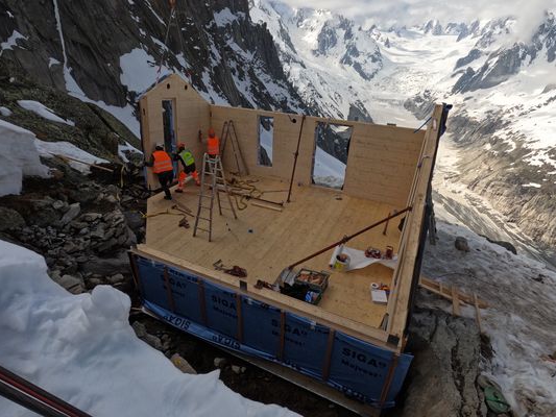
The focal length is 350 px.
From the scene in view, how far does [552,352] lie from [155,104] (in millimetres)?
14551

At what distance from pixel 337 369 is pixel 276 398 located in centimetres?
168

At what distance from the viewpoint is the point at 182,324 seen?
9.00 m

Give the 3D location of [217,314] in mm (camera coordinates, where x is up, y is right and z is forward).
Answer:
(-2522, -1441, 8330)

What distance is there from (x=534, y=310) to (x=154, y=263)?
43.4 ft

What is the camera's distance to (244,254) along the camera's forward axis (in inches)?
392

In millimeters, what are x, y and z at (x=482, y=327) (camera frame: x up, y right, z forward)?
(-3389, 5801, 9956)

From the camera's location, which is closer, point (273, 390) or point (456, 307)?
point (273, 390)

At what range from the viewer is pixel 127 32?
143 ft

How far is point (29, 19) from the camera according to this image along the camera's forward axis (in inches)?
1351

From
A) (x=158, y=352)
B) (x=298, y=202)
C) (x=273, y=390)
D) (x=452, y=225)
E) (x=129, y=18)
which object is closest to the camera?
(x=158, y=352)

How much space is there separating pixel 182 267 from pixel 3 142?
17.2 ft

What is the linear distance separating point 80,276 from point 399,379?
7.37 metres

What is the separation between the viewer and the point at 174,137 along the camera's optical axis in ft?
47.0

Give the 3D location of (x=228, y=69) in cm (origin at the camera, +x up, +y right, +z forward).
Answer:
(2820, -993, 7083)

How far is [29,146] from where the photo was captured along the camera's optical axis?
9.31 meters

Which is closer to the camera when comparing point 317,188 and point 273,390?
point 273,390

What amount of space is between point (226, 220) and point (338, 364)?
6167mm

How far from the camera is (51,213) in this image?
8951 millimetres

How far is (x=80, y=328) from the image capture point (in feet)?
12.6

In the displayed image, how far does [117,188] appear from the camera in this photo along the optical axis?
1258cm

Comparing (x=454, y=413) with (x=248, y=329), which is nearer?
(x=454, y=413)

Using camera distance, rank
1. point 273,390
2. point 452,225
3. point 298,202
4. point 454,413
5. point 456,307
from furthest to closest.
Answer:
1. point 452,225
2. point 298,202
3. point 456,307
4. point 273,390
5. point 454,413
